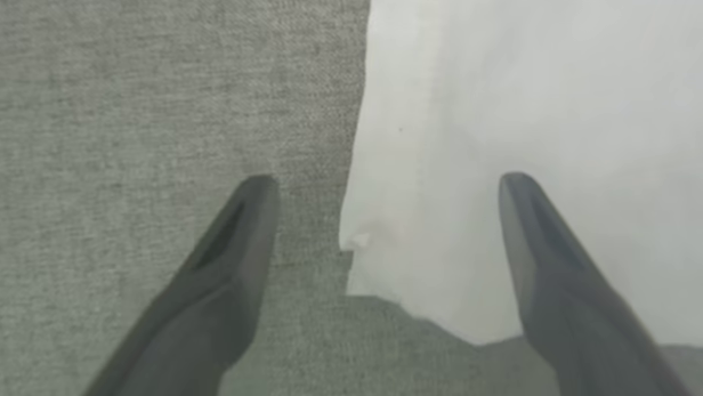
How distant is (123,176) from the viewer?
0.141 m

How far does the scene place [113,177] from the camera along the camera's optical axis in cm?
14.1

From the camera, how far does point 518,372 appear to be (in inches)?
5.42

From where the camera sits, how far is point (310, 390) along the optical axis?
14.0cm

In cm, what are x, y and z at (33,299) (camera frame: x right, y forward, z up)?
(-7.5, 14.2, -2.4)

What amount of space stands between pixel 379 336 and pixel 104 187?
75mm

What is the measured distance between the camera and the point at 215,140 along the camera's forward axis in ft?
0.457

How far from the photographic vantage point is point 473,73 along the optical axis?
0.124 m

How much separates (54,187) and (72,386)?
47 mm

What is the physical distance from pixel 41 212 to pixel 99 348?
0.116ft

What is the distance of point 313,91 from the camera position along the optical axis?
13.8 cm

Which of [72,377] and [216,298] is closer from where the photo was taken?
[216,298]

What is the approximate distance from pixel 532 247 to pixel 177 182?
0.089 m

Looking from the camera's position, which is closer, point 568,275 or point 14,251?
point 568,275

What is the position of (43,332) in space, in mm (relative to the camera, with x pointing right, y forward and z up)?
(-73, 142, -32)

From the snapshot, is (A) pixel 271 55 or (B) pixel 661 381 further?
(A) pixel 271 55

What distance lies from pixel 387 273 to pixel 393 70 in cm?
4.8

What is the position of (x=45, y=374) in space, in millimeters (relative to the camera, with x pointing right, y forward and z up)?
(-72, 143, -42)

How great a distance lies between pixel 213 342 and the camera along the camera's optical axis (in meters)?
0.082

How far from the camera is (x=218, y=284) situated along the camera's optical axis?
0.083 meters

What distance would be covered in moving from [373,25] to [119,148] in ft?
0.224
